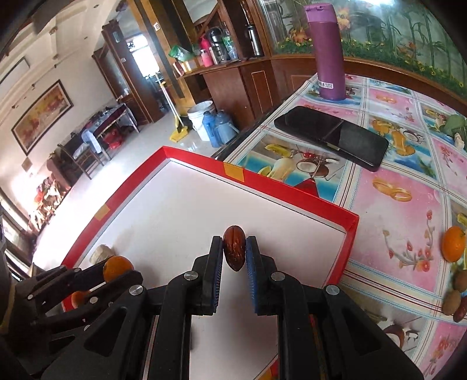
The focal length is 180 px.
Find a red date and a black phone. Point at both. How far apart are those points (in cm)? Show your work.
Red date: at (233, 251), depth: about 11.5 cm
Black phone: at (333, 137), depth: about 20.1 cm
Gap in the image plane: about 17.3 cm
Depth gap = 20.1 - 11.5 = 8.6 cm
Total distance = sqrt(gap in the image plane^2 + depth gap^2) = sqrt(17.3^2 + 8.6^2) = 19.3 cm
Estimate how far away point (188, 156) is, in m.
0.22
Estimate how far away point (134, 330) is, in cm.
4.2
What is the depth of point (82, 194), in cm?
228.2
